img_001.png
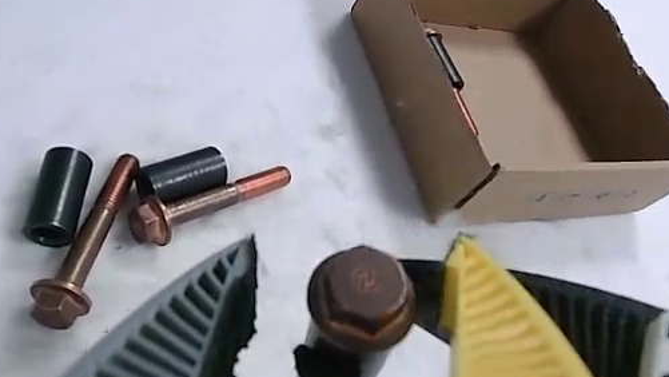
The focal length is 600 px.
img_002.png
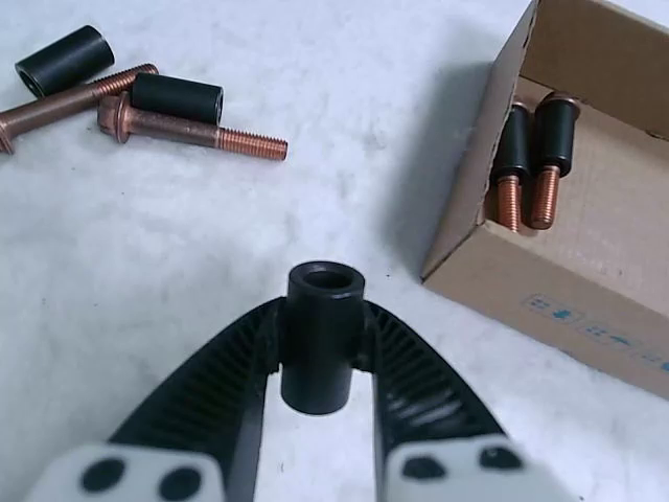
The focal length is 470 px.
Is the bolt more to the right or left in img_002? Left
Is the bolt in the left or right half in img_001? Left
